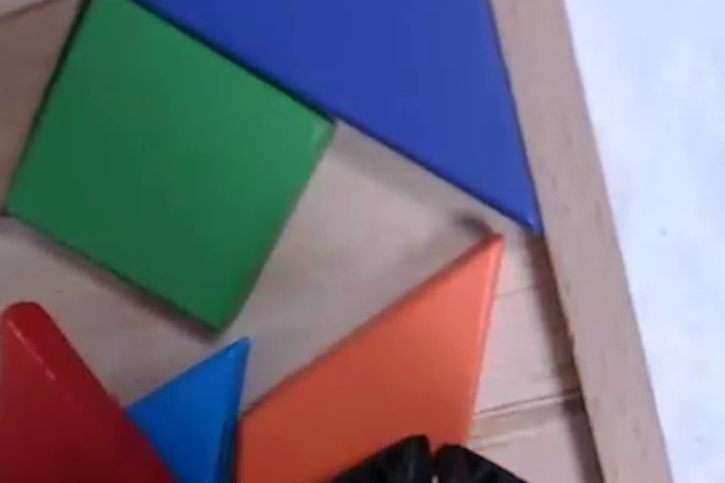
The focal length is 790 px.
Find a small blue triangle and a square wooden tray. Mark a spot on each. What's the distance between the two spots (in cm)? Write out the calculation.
Small blue triangle: at (196, 422), depth ≈ 13.1 cm
Square wooden tray: at (591, 304), depth ≈ 12.1 cm
Gap in the image plane ≈ 6.6 cm
Depth gap = 13.1 - 12.1 = 1.0 cm
Distance = √(gap in the image plane² + depth gap²) = √(6.6² + 1.0²) = 6.7 cm
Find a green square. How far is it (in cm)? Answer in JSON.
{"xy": [171, 157], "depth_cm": 11.5}
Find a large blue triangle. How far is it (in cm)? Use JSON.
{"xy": [355, 50], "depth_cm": 11.1}
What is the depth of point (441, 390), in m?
0.128
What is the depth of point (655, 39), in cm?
11.7
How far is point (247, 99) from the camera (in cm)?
11.3
